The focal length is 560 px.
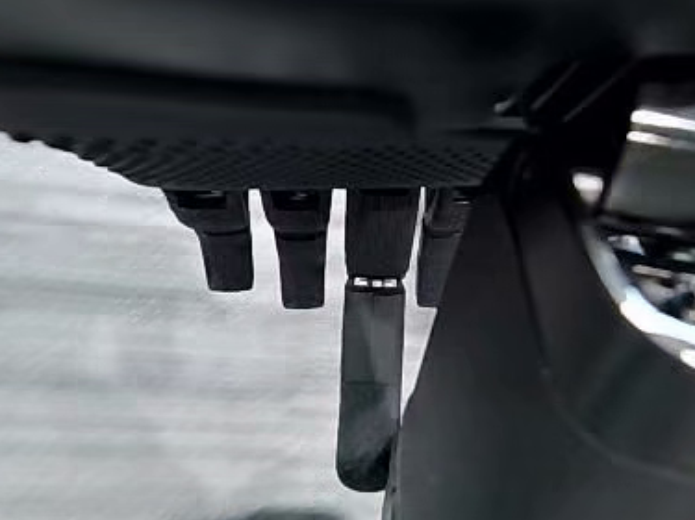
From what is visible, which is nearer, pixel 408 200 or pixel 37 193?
pixel 408 200

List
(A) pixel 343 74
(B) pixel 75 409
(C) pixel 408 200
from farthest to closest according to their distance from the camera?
(B) pixel 75 409
(C) pixel 408 200
(A) pixel 343 74

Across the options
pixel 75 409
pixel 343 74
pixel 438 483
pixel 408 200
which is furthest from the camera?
pixel 75 409

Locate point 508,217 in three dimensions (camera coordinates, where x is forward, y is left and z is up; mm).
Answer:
(72, -21, 6)

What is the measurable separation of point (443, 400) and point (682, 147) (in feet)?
0.16

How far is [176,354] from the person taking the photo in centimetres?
56.1

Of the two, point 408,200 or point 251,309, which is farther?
point 251,309

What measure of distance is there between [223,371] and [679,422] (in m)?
0.54

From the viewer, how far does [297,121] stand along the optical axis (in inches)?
2.69

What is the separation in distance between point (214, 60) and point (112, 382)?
0.55 m

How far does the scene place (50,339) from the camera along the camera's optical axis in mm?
545

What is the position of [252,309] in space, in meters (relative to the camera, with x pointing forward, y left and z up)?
(0.578, 0.098, -0.051)

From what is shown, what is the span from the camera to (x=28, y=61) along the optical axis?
6.0 centimetres

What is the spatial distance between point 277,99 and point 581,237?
3.8cm

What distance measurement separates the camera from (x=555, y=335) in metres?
0.07

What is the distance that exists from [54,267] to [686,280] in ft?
1.95

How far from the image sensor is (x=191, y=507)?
0.53 m

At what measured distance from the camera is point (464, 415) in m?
0.08

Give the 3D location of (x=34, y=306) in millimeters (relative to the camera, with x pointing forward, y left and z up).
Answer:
(548, 307, -45)

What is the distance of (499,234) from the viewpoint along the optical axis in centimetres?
7.4

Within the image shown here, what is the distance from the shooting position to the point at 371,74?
62mm

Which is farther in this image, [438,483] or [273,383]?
[273,383]
